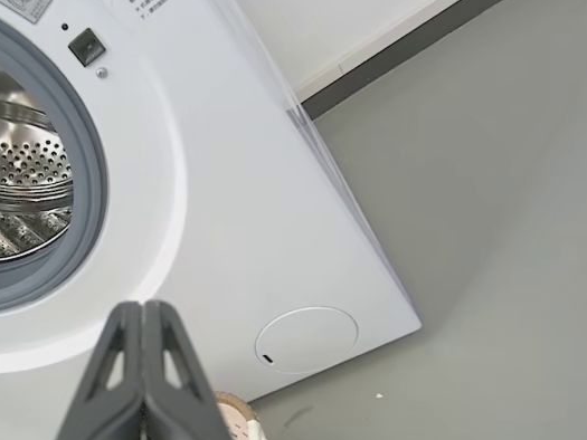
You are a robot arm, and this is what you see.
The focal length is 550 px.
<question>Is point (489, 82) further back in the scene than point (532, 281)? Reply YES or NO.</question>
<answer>YES.</answer>
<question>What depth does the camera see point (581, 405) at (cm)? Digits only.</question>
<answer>56.7</answer>
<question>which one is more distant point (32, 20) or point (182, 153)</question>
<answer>point (182, 153)</answer>
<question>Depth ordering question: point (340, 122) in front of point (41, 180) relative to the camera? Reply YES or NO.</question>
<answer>NO.</answer>
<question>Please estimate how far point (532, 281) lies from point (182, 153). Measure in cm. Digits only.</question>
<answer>42.4</answer>
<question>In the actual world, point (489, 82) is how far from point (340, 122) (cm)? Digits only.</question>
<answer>24.3</answer>
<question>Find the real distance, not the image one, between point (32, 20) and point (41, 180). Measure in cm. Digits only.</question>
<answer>51.5</answer>
